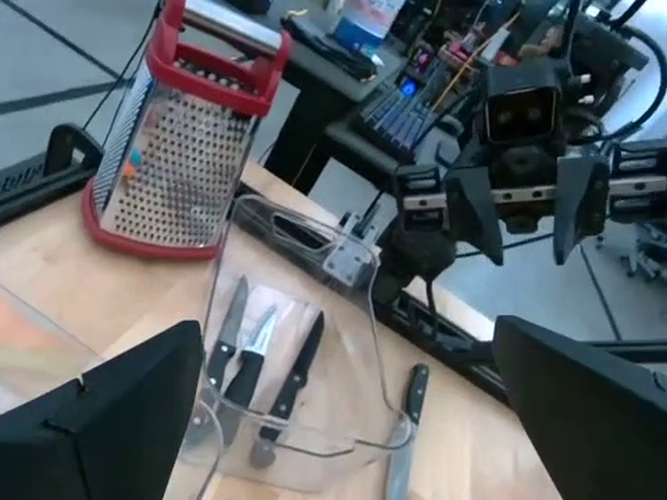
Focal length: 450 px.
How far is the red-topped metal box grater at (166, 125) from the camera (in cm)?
41.6
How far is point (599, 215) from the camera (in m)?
0.299
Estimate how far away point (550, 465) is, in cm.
8.6
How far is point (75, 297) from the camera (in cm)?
40.7
